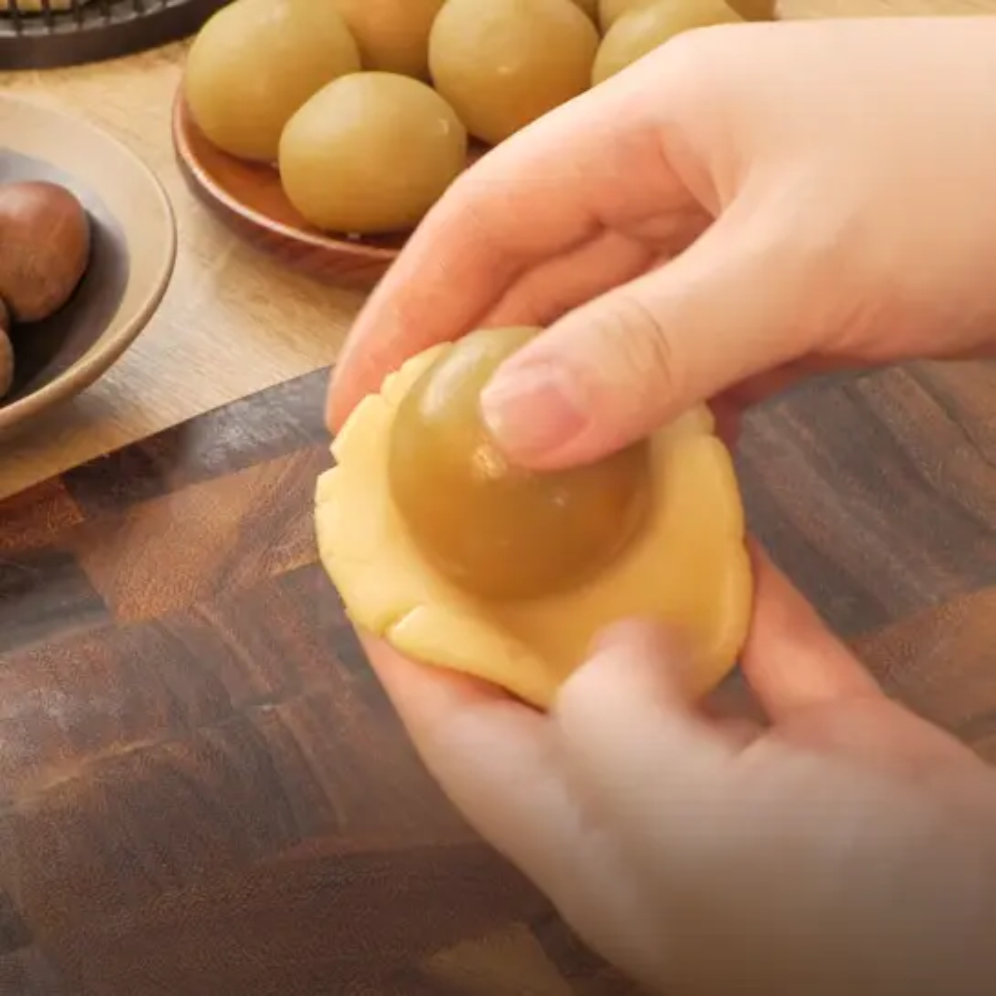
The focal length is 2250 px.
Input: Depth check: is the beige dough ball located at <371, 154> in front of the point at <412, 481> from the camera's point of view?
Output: No.
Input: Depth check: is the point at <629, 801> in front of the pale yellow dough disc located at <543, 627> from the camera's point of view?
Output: Yes.
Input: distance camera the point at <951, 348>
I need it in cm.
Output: 43.7 centimeters from the camera.
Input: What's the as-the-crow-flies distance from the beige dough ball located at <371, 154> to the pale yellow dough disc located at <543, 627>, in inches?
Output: Somewhere around 5.8 inches.
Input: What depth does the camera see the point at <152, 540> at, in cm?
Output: 47.8 centimeters.
